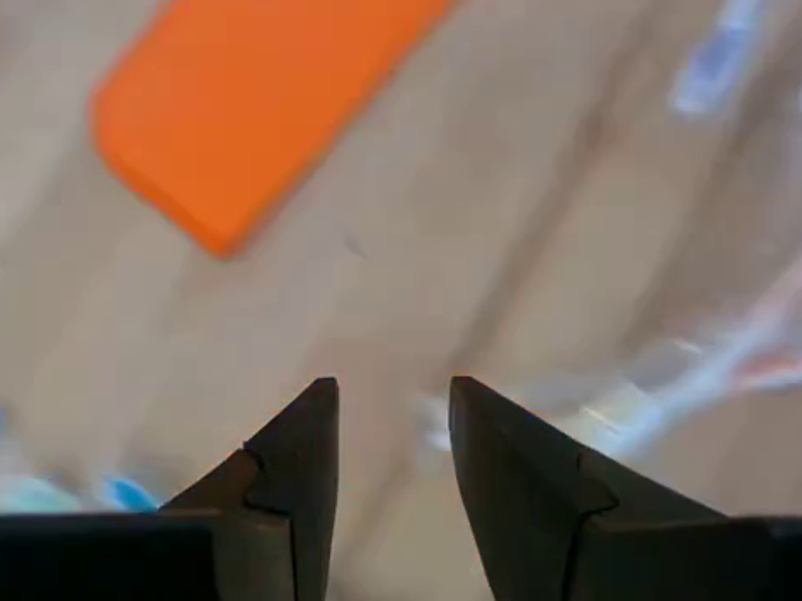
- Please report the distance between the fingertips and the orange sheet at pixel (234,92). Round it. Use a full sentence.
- The orange sheet at pixel (234,92) lies roughly 17 cm from the fingertips.
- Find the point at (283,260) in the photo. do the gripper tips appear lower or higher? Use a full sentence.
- In the photo, the gripper tips appear lower than the point at (283,260).
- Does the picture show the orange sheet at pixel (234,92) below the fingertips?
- No.
